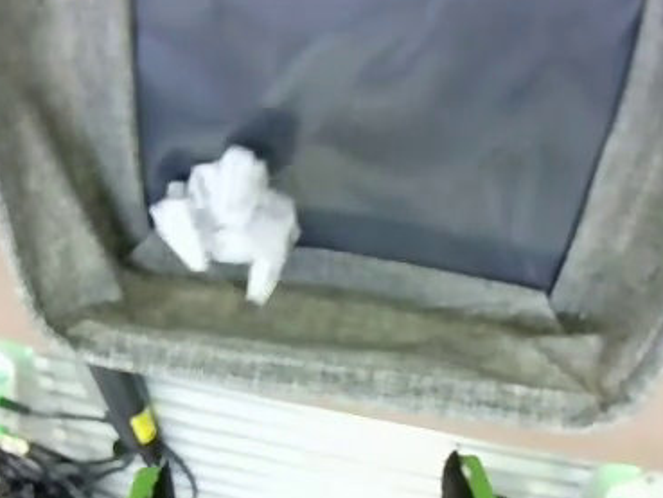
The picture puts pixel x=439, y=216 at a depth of 309mm.
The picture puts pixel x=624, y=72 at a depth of 254mm.
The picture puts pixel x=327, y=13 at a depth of 260mm.
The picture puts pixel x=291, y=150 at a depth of 299mm.
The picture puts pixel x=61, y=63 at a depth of 263mm.
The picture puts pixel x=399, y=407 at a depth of 286mm.
